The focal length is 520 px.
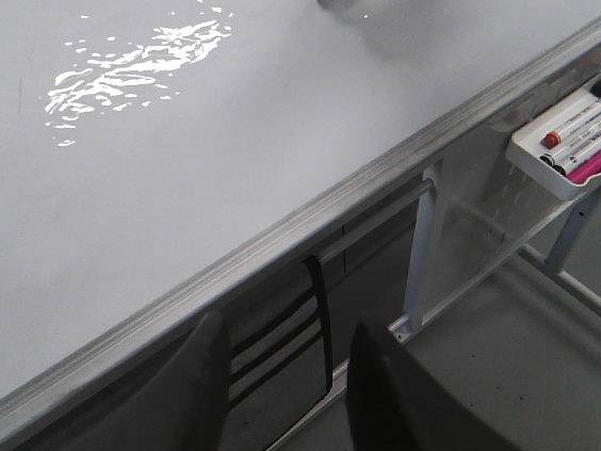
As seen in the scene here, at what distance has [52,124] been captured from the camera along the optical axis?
0.823 feet

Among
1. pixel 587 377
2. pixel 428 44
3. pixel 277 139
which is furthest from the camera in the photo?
pixel 587 377

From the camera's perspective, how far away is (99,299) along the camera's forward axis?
0.277m

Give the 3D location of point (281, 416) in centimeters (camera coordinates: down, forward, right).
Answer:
(20.7, 58.5, -2.0)

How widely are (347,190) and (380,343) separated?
0.770 ft

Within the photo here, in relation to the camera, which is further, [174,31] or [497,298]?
[497,298]

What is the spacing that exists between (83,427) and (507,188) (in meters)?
0.622

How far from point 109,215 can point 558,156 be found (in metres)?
0.440

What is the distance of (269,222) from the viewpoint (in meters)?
0.314

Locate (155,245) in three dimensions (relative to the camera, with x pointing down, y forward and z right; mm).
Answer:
(11, 285, -79)

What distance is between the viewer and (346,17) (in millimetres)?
313

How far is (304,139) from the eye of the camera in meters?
0.315

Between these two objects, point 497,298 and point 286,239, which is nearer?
point 286,239

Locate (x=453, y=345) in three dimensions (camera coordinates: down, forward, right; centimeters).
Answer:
(25.6, 114.9, 32.6)

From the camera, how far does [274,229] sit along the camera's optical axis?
316mm

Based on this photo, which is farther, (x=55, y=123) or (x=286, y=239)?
(x=286, y=239)

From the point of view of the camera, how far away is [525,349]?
1.131 metres

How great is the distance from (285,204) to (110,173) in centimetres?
10.2

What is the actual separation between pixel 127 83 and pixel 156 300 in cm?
11.7

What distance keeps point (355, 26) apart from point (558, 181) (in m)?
0.299

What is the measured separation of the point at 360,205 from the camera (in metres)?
0.341

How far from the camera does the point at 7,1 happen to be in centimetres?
23.4

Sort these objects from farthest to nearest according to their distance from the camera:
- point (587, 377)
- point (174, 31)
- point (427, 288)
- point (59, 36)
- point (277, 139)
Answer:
point (587, 377) → point (427, 288) → point (277, 139) → point (174, 31) → point (59, 36)
